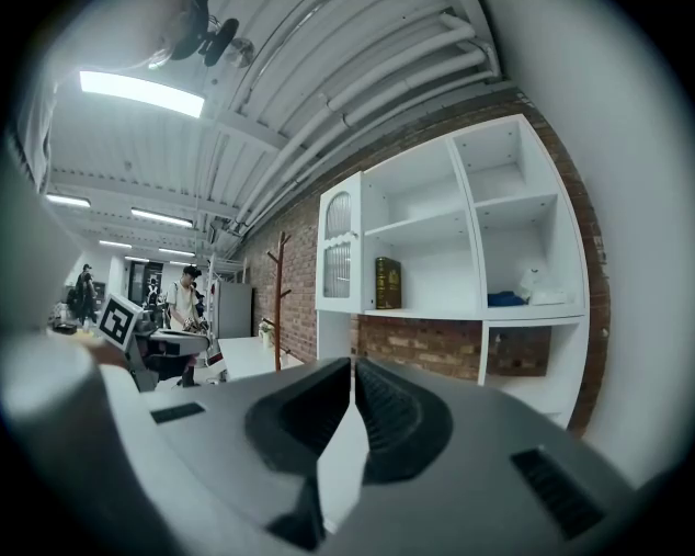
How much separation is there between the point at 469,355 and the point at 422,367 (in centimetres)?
23.9

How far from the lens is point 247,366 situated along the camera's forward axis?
1120 mm

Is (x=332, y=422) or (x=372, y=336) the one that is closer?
(x=332, y=422)

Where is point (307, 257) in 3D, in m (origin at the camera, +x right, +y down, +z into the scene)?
(-0.372, -0.194, 1.509)

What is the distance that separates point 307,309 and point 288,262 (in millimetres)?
629

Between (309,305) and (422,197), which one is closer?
(422,197)

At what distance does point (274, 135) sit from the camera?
1276 mm

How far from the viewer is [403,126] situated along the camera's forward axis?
3.013 feet

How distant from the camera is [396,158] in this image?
0.589 meters

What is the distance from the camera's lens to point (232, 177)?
6.090ft

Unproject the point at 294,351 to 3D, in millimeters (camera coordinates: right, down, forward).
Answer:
(-529, 729, 1527)

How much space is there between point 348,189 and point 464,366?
989 millimetres

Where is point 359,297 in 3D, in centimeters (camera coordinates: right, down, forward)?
(4.4, 7.6, 63.3)

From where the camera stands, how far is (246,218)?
240.4cm

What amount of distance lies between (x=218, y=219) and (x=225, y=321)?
225.7 centimetres

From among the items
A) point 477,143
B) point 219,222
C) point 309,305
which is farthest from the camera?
point 219,222

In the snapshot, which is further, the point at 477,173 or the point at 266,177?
the point at 266,177

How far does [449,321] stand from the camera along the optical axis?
67.1 centimetres

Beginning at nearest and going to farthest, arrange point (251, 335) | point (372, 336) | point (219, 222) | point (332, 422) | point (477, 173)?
1. point (332, 422)
2. point (477, 173)
3. point (372, 336)
4. point (251, 335)
5. point (219, 222)

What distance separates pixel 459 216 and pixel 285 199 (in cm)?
208.4

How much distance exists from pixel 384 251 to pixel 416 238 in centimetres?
16.5

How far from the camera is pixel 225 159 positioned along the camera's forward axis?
1.525 meters

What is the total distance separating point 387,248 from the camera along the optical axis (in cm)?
79.9
